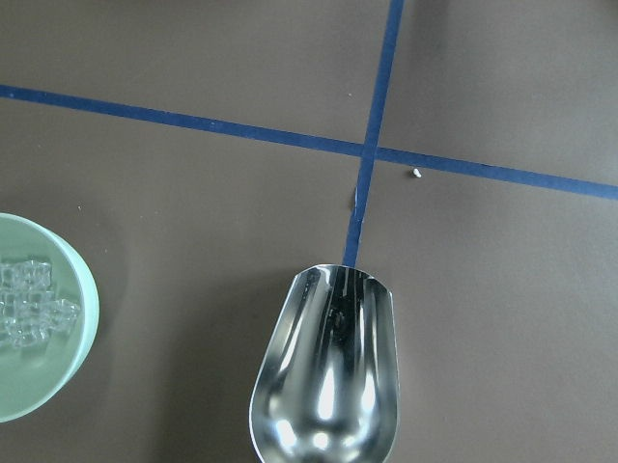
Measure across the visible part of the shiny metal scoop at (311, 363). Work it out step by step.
Actual size ~ 9.3 cm
Edge pixels: (263, 363), (396, 363)
Apparent size = 396 - 263 = 133 px
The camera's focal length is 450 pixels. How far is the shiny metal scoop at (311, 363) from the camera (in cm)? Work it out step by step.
Depth = focal length * actual size / apparent size = 450 * 9.3 / 133 = 31.5 cm
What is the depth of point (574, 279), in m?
0.331
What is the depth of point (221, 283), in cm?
34.0
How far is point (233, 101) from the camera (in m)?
0.349
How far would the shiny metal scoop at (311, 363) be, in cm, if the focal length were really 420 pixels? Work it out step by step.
Depth = focal length * actual size / apparent size = 420 * 9.3 / 133 = 29.4 cm
